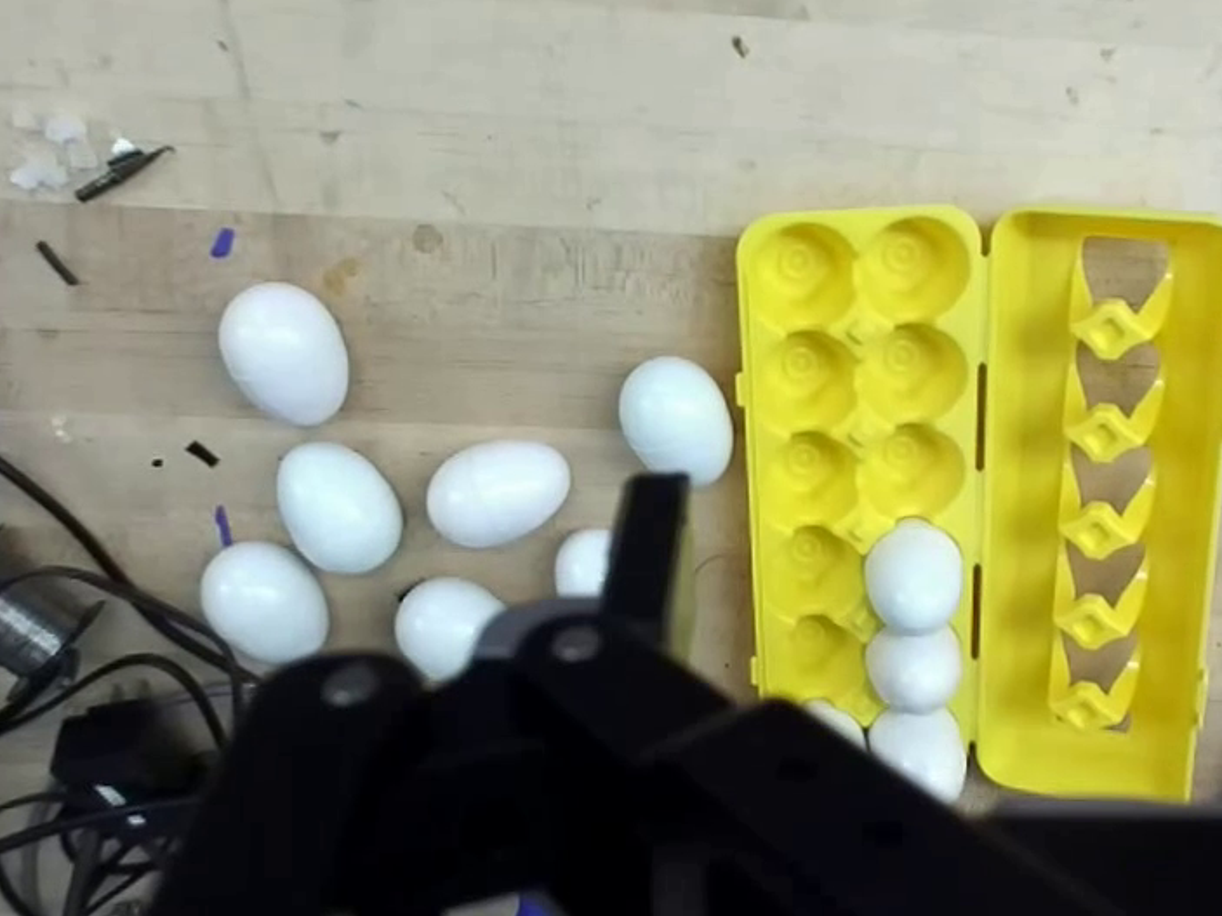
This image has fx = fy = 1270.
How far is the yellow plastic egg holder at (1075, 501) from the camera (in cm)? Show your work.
Physical size ≈ 20.4 cm
Edges: (750, 487), (1219, 508)
Size in the image = √((1219 − 750)² + (508 − 487)²) = 469 px
Distance = focal length × physical size / size in the image = 1270 × 20.4 / 469 = 55.2 cm
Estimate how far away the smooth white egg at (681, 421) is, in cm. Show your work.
Physical size ≈ 4.7 cm
Edges: (619, 421), (730, 421)
Size in the image = 730 − 619 = 111 px
Distance = focal length × physical size / size in the image = 1270 × 4.7 / 111 = 53.8 cm
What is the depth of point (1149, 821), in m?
0.096
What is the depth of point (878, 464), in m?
0.584
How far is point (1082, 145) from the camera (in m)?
0.551
